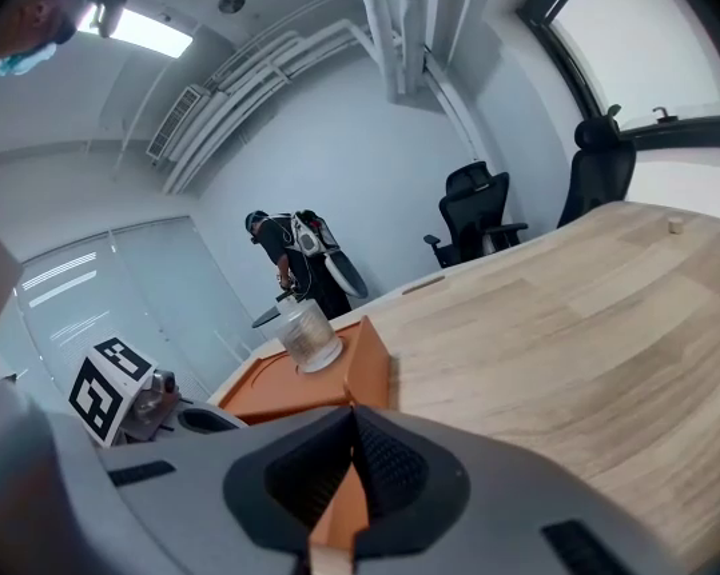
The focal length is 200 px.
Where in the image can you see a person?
(291, 263)

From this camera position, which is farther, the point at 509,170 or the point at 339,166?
the point at 339,166

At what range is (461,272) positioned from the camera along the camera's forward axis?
469 millimetres

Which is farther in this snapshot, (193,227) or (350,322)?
(193,227)

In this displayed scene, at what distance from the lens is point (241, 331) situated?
224.2 centimetres

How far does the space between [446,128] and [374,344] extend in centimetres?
220.6

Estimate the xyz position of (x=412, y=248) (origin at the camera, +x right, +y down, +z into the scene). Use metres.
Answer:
(0.521, -0.391, 1.991)

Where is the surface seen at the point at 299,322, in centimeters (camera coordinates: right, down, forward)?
(-6.9, 4.0, 22.4)

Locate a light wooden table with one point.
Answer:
(643, 327)

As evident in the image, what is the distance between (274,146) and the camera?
1.902 meters

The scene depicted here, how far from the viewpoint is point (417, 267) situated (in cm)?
203.7

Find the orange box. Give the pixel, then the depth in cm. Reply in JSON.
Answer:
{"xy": [372, 364], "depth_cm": 22.9}

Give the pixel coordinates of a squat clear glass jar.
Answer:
(306, 335)

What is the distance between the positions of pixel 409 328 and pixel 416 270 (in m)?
1.783

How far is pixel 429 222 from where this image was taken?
1.881 meters

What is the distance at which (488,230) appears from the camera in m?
1.060

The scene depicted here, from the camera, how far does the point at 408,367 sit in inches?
10.25

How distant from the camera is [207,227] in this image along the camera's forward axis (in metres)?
2.279

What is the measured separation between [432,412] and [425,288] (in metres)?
0.347

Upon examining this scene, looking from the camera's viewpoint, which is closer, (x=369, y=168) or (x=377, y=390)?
(x=377, y=390)

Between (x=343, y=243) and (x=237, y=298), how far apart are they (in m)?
1.586
